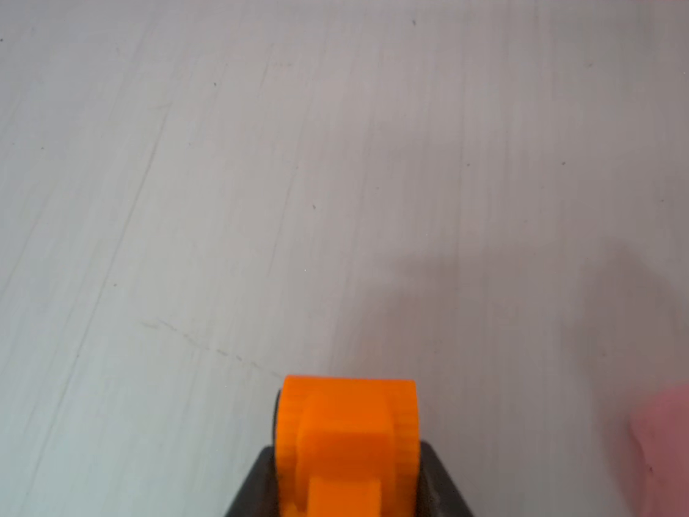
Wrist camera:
How far off is the spot at pixel 188,392 from whoever took this picture? Answer: The camera is 12.4 cm from the spot at pixel 188,392.
Is the top shelf board seen at 156,153 in excess of 9 cm from the lens? Return a boolean. Answer: true
The orange car seen at 347,412 and the spot at pixel 83,208: which one is nearer to the camera? Answer: The orange car seen at 347,412 is closest.
Is it the spot at pixel 620,414 or the spot at pixel 666,475 that's farther from the camera? Answer: That would be the spot at pixel 620,414.
If I'm looking through this camera, how far away is the spot at pixel 208,234? Answer: The spot at pixel 208,234 sits about 14.2 cm away.
Estimate the camera's range to the spot at pixel 672,244. Answer: I'd estimate 12.4 cm.
How far away from the viewer does the spot at pixel 177,275 sit? Answer: It's 13.8 cm away.
Estimate the true distance between the spot at pixel 672,244 and the top shelf board seen at 156,153. Answer: Straight line: 17.8 cm.
